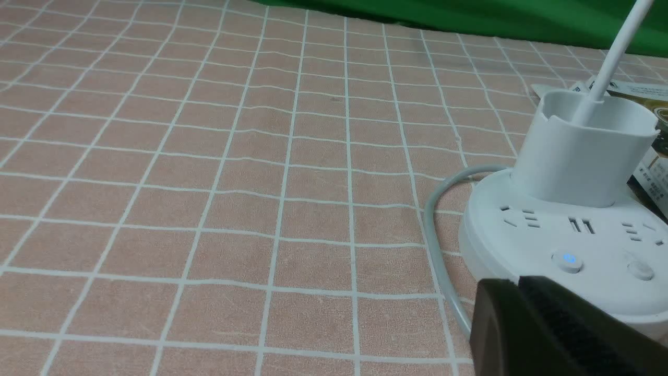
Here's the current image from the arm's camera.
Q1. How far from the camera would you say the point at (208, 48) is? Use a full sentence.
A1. From the look of it, the point at (208, 48) is 52.8 cm from the camera.

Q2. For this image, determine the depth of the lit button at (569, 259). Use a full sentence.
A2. In camera coordinates, the lit button at (569, 259) has a depth of 26.8 cm.

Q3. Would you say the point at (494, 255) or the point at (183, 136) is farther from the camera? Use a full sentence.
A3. Between the point at (494, 255) and the point at (183, 136), the one lying at greater depth is the point at (183, 136).

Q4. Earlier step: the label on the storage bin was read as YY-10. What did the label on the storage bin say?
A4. YY-10

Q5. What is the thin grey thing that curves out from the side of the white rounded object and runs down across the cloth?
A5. A cable

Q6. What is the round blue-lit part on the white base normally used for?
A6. It is a button that is pressed to switch something on or off.

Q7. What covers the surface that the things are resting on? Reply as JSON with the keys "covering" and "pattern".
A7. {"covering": "cloth", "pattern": "white grid lines on a pinkish-brown background"}

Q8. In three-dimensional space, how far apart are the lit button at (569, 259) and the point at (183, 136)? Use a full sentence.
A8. Between the lit button at (569, 259) and the point at (183, 136), the distance is 30.2 cm.

